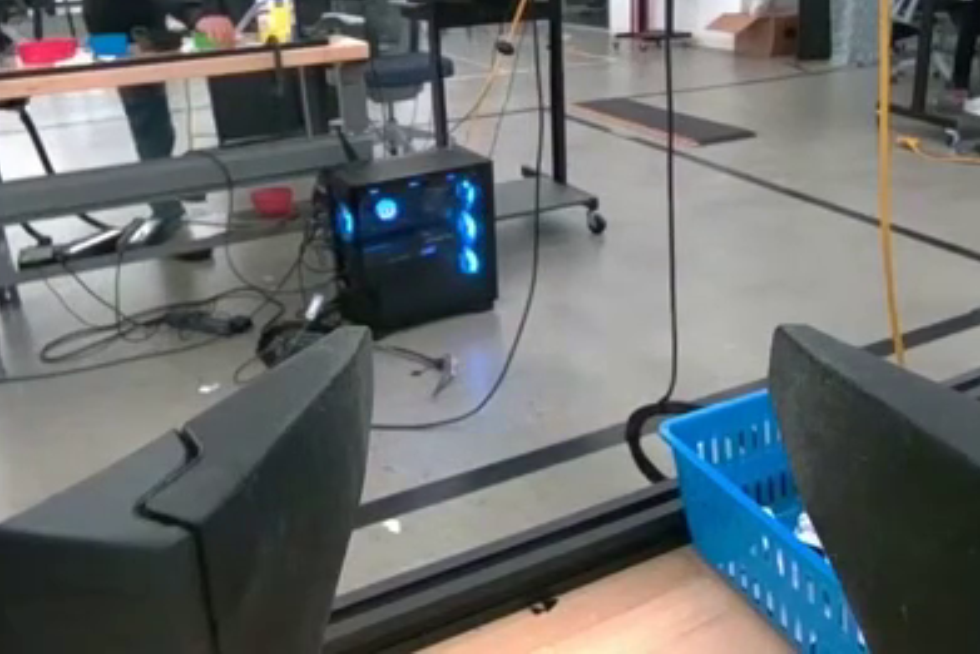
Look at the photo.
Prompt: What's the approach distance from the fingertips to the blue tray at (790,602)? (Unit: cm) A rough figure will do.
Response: 11 cm

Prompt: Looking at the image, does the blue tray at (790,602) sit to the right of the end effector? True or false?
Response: true

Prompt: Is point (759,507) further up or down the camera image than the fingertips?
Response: down

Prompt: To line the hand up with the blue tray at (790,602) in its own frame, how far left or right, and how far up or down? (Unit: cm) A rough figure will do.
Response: 9 cm to the right and 16 cm down

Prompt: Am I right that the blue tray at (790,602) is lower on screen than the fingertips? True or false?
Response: true

